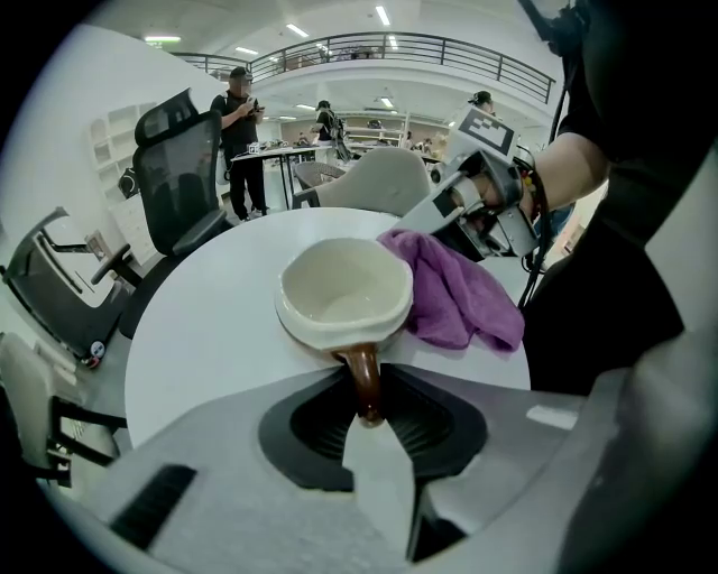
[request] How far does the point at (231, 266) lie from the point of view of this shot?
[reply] 8.0 inches.
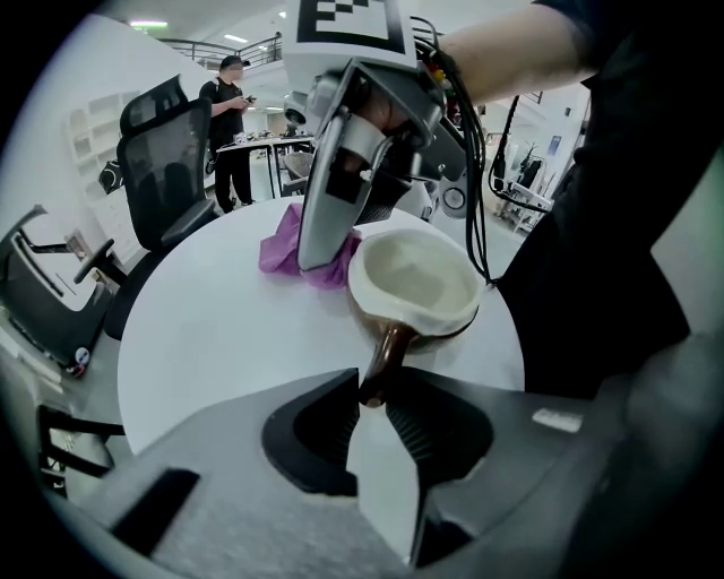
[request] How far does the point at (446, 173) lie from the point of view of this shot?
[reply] 4.7 inches.
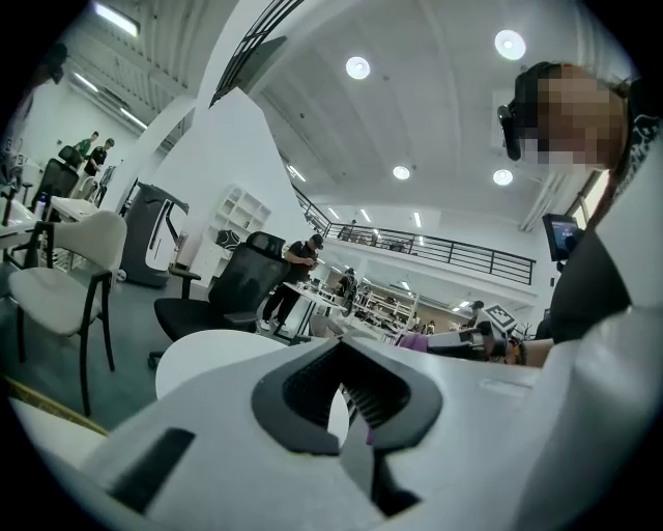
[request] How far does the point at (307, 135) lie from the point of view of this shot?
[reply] 184.6 inches.
